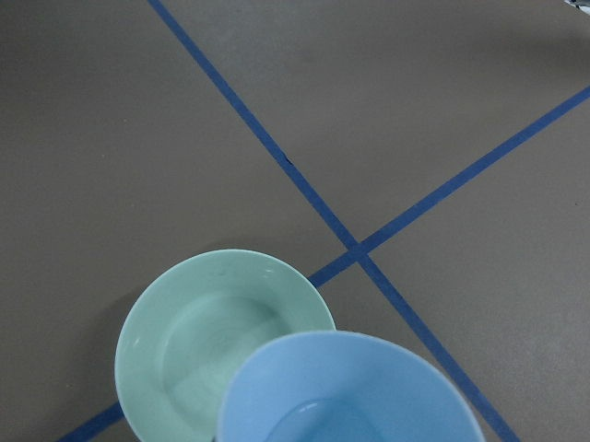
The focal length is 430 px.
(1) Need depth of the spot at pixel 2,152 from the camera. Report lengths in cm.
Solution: 32.3 centimetres
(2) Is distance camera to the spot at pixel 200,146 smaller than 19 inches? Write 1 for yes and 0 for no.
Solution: 1
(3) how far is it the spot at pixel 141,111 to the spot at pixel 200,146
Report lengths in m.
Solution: 0.061 metres
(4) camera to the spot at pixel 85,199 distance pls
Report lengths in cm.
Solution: 31.3 centimetres
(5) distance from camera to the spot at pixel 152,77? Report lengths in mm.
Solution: 373 millimetres
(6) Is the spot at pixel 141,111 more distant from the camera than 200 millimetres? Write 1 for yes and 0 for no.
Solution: 1
